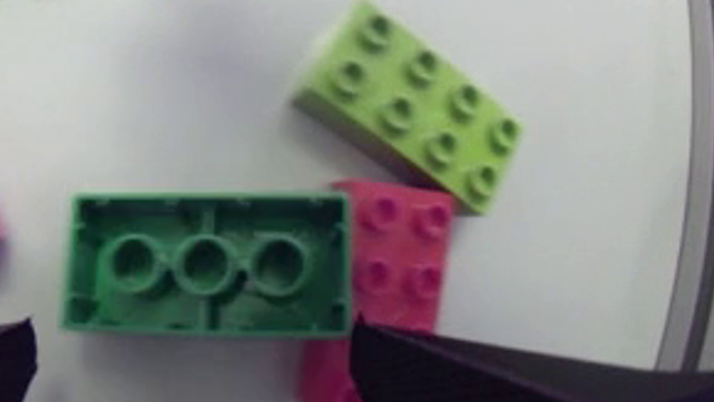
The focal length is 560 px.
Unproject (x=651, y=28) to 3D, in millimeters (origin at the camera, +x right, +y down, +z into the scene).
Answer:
(139, -73, 221)

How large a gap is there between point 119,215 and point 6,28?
0.067 metres

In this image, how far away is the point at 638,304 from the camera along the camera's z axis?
8.30 inches

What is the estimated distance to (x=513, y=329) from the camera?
18.4 centimetres

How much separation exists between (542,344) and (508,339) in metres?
0.017

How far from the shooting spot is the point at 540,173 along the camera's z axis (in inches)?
7.46

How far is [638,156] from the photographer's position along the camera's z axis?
0.211 m

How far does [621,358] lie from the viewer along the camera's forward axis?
0.680 ft

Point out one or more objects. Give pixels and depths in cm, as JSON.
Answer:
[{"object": "red brick", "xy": [405, 257], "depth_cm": 14.6}, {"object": "lime brick", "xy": [412, 102], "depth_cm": 14.7}, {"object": "green brick", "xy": [208, 265], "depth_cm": 11.6}]

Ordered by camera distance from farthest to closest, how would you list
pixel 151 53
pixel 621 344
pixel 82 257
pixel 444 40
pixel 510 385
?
pixel 621 344, pixel 444 40, pixel 151 53, pixel 82 257, pixel 510 385

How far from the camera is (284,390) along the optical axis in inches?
6.06

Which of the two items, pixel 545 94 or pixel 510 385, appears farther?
pixel 545 94

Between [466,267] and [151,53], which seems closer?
[151,53]

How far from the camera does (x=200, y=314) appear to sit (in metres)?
0.115

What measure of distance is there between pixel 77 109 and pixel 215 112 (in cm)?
3.8

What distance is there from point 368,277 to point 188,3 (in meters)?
0.090

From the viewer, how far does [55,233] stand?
0.131m

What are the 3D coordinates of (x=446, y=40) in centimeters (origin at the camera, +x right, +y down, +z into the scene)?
(3.1, -5.1, 17.7)
